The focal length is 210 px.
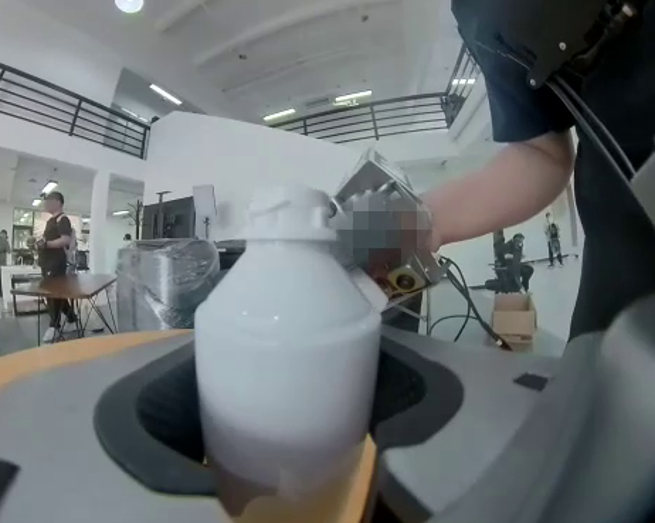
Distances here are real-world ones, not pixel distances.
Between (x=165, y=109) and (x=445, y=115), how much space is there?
10.431 meters

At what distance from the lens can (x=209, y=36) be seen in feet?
12.198

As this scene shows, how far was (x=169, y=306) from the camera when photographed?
4.574ft

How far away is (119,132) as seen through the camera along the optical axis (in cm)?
326.3

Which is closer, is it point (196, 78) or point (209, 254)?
point (209, 254)

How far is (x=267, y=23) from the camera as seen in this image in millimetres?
3822

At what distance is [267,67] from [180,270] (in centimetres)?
848.4

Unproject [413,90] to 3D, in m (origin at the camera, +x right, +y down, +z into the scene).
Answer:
(3.703, -6.385, 6.626)

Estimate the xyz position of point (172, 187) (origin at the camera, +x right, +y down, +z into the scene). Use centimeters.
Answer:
(-359.6, -163.8, 391.2)

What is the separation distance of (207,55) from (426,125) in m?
7.707

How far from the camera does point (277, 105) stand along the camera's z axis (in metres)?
8.114

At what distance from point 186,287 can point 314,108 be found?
9868mm

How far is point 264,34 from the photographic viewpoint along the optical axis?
4221mm

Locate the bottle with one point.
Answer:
(288, 342)

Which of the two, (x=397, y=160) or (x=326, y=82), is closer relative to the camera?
(x=397, y=160)

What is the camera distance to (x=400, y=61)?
5.889 meters

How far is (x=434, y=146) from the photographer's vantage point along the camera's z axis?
471.2cm

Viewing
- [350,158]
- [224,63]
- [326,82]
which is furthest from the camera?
[326,82]
